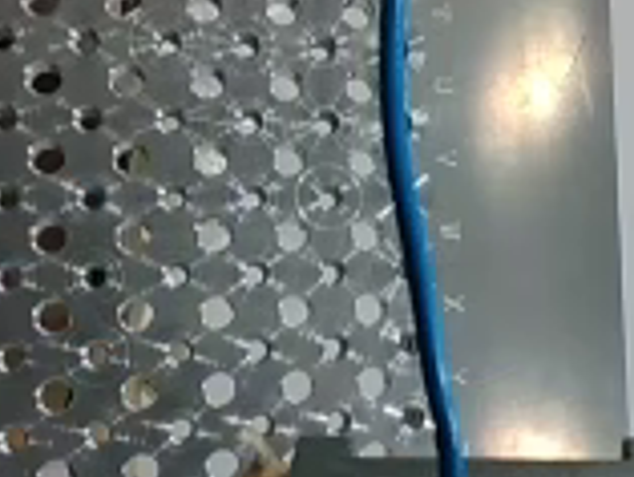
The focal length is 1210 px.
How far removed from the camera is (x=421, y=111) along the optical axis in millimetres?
331

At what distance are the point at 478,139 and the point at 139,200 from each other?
0.091 meters

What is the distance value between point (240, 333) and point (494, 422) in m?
0.072

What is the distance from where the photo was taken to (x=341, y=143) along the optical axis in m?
0.326

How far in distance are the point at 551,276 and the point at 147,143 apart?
0.369ft

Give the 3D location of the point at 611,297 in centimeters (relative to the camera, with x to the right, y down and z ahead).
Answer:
(8.2, 1.6, 33.2)

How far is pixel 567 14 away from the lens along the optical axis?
34.0cm

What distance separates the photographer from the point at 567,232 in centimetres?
33.2

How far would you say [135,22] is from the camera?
1.062ft

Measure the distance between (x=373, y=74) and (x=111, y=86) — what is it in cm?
6.7

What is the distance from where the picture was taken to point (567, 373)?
32.7 centimetres

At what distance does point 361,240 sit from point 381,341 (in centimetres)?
2.8

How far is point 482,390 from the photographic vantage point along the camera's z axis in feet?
1.062

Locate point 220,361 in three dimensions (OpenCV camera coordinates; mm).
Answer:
(-25, 32, 316)

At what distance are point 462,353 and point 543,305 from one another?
0.026m

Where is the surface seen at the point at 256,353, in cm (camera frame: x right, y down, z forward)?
(-1.6, 3.0, 31.9)

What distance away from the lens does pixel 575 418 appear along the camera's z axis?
32.6 centimetres

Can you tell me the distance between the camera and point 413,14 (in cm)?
33.3
